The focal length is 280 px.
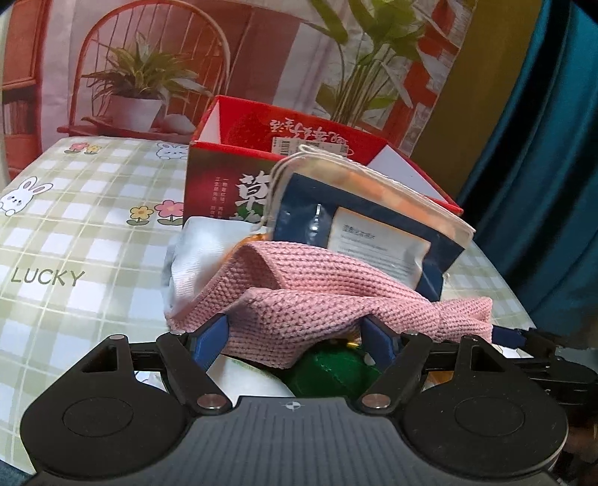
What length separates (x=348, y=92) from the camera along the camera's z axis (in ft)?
1.824

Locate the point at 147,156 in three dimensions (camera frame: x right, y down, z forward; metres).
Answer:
(-0.250, -0.160, 0.405)

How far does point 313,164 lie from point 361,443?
0.156m

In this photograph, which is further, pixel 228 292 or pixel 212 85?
pixel 212 85

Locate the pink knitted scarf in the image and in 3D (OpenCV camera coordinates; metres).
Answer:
[299, 295], at (0.001, 0.020, 0.127)

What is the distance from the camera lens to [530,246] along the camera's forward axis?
492 mm

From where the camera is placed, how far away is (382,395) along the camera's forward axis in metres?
0.061

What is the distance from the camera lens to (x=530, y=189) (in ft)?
1.650

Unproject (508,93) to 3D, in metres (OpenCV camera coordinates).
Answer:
(0.623, -0.465, 0.540)

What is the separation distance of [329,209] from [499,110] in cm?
79.7

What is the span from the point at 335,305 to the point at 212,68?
594 millimetres

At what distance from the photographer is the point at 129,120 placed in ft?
1.742

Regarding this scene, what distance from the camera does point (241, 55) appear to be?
1.587ft

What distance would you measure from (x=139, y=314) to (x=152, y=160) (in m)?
0.298

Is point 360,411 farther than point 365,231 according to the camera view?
No

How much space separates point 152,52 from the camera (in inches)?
17.37

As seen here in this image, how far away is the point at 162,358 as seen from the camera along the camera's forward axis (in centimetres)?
7.9
